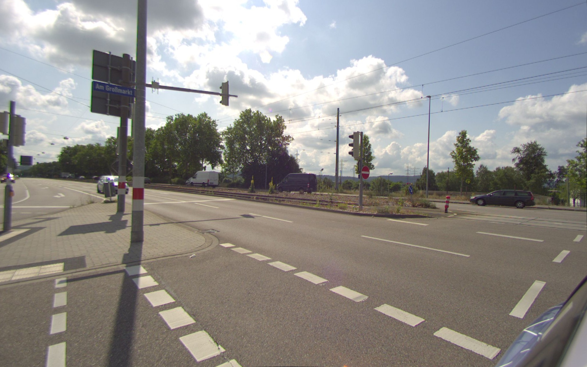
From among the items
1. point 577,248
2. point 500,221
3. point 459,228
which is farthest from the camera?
point 500,221

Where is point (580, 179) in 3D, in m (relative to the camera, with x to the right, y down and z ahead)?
(27.77, -0.04, 28.98)

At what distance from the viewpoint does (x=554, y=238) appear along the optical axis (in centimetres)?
777

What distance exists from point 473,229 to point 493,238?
1.43m

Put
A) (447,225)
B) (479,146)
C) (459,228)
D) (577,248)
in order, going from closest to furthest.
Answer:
(577,248)
(459,228)
(447,225)
(479,146)

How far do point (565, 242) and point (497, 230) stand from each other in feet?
5.39

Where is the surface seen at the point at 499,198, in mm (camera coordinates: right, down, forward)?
(18138, 1561, 26275)

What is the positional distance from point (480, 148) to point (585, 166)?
8995mm

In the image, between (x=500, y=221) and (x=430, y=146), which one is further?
(x=430, y=146)

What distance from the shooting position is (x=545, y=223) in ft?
36.1

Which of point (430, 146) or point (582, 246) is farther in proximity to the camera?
point (430, 146)

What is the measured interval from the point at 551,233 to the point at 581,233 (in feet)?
3.11

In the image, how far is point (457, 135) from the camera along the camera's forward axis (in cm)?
3611

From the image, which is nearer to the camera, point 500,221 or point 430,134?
point 500,221

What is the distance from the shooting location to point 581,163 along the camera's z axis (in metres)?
28.9

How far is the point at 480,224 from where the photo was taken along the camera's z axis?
10063mm

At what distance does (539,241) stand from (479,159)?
1236 inches

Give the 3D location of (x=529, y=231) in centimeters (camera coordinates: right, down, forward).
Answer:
(699, 143, 885)

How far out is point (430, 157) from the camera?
122 ft

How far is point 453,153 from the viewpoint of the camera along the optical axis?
3660 cm

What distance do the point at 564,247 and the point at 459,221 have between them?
3994 millimetres

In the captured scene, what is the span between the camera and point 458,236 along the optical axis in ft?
25.8

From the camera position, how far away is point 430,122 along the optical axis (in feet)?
122
